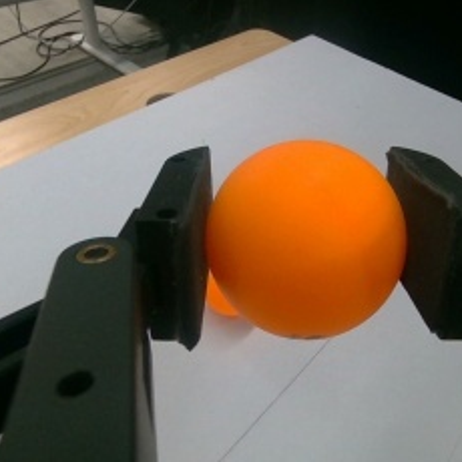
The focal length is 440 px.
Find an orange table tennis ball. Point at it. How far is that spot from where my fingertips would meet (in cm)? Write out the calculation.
Where the fingertips would meet: at (290, 202), depth ≈ 10.8 cm
Orange table tennis ball: at (304, 227), depth ≈ 8.7 cm
Forward = object depth - fingertip depth = 8.7 - 10.8 = -2.1 cm
Right of the fingertips ≈ 0.2 cm
Down from the fingertips ≈ 0.6 cm
Total distance = sqrt(forward^2 + right^2 + down^2) = sqrt((-2.1)^2 + 0.2^2 + 0.6^2) = 2.2 cm
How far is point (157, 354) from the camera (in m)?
0.266
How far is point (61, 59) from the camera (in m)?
1.887
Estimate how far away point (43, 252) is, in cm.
31.3
